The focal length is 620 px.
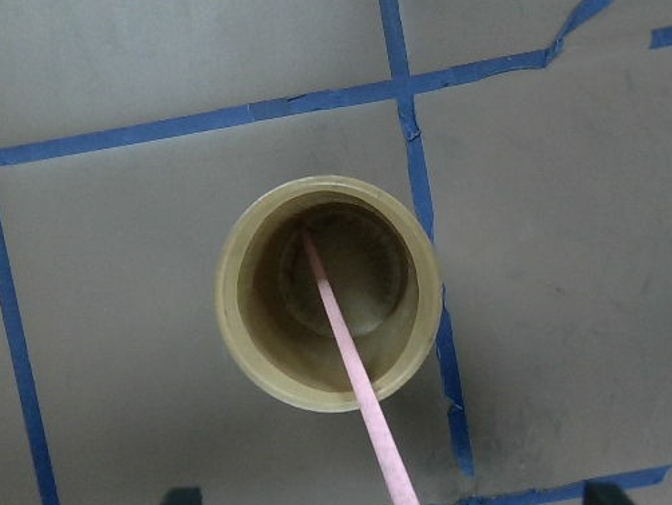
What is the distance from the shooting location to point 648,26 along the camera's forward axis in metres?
0.33

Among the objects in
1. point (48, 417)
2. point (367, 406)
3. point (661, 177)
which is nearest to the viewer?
point (367, 406)

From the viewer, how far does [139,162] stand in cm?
34.7

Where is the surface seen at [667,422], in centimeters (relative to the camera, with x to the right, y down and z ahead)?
(18.6, 9.5, 34.0)

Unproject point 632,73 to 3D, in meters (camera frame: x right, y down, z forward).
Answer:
(0.159, -0.096, 0.332)

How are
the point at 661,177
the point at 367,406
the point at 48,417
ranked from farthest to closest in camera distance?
the point at 48,417 > the point at 661,177 > the point at 367,406

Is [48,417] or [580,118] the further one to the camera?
[48,417]

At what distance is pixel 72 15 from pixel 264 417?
24.6 centimetres

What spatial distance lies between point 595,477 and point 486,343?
0.324ft

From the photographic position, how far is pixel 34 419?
357mm

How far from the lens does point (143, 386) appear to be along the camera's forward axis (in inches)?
13.89

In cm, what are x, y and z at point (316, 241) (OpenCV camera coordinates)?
(-1.1, -0.6, 33.6)

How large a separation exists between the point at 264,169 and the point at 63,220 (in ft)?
0.38

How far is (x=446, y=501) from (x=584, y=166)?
202 mm

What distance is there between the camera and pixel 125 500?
0.36 metres

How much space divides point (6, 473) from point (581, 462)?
331 millimetres

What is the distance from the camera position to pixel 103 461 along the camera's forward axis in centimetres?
35.6

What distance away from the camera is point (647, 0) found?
0.33 m

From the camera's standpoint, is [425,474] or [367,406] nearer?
[367,406]

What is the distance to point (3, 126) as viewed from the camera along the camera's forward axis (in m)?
0.35

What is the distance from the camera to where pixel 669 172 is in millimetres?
333

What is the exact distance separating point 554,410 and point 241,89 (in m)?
0.25

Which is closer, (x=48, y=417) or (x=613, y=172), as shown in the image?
(x=613, y=172)
